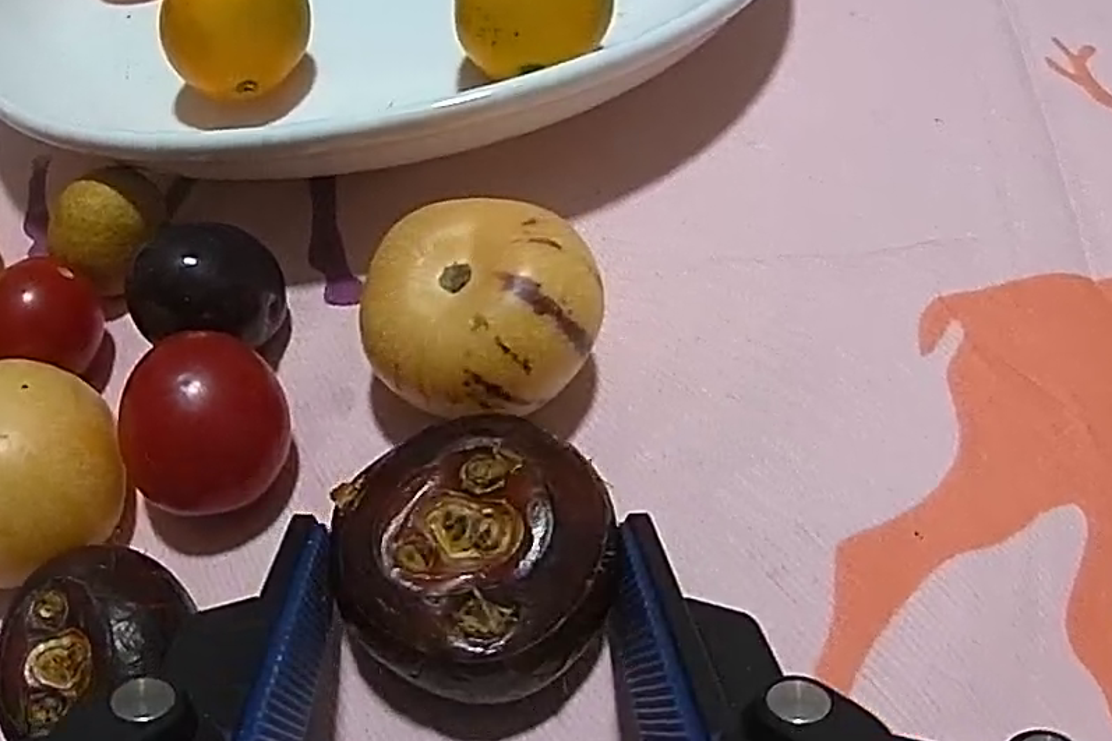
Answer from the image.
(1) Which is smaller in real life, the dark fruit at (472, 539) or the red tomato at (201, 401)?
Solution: red tomato
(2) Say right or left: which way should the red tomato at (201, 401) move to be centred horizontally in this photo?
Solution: right
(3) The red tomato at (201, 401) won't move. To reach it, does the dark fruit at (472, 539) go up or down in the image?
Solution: up
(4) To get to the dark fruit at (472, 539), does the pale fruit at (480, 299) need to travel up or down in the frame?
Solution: down
